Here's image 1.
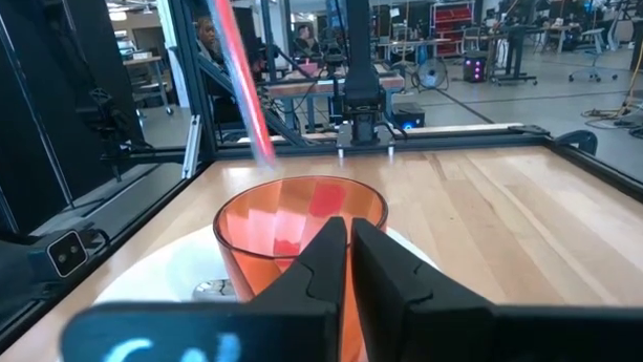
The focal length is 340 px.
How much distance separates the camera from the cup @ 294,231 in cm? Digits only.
20.5
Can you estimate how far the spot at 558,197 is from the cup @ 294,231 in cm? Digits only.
46.7
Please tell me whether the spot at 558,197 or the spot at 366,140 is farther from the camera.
spot at 366,140
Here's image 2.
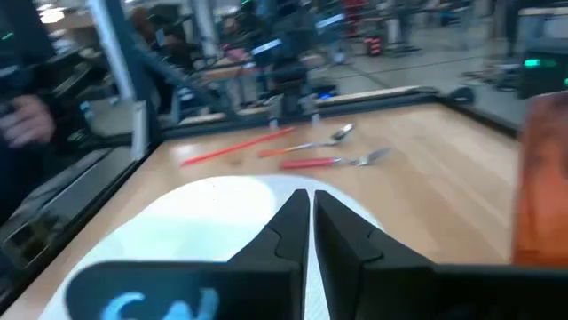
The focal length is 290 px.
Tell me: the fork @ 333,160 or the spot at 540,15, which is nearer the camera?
fork @ 333,160
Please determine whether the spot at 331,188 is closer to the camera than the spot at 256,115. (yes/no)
Yes.
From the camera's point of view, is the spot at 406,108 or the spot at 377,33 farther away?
spot at 377,33
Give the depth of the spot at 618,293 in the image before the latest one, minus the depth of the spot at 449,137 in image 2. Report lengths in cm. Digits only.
-21.8
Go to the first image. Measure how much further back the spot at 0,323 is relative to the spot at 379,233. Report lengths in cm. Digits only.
23.0
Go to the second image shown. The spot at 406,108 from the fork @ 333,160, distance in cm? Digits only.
32.3
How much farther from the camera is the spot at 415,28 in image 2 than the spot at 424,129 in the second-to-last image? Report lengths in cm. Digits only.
353.1
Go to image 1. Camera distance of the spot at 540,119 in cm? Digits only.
319.1
